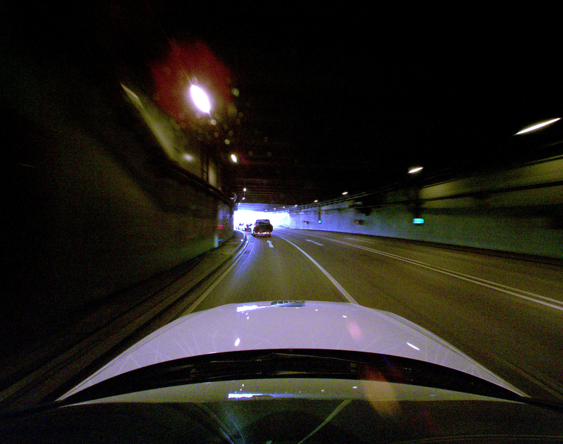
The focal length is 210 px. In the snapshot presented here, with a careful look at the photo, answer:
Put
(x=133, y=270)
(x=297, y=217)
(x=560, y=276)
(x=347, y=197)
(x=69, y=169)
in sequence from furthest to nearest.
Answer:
(x=297, y=217)
(x=347, y=197)
(x=560, y=276)
(x=133, y=270)
(x=69, y=169)

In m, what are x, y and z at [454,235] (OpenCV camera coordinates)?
(9.41, 0.80, 11.75)

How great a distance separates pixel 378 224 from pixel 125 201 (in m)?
19.1

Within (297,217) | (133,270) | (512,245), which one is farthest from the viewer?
(297,217)

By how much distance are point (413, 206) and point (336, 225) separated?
1383 centimetres

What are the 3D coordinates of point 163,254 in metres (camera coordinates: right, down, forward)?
(-3.58, 0.99, 6.17)

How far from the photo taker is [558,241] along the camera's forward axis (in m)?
7.39

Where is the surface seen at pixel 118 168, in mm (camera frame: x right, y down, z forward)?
(-3495, -1083, 4408)

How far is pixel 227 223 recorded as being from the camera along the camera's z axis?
16.5 meters

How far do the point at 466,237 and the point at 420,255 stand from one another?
14.5 feet

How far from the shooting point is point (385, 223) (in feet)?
60.2

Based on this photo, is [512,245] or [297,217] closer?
[512,245]

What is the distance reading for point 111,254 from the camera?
13.9 feet

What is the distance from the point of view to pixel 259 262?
7.97m

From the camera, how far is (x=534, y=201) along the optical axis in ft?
26.7

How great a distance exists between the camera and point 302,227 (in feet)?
134

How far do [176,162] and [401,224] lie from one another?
15.8 metres

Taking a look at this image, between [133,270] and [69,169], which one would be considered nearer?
[69,169]

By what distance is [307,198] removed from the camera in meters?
30.3

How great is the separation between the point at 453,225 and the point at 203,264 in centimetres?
1310

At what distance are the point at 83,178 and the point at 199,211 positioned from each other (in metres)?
5.62

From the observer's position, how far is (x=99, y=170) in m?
3.97

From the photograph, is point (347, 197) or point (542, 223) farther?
point (347, 197)
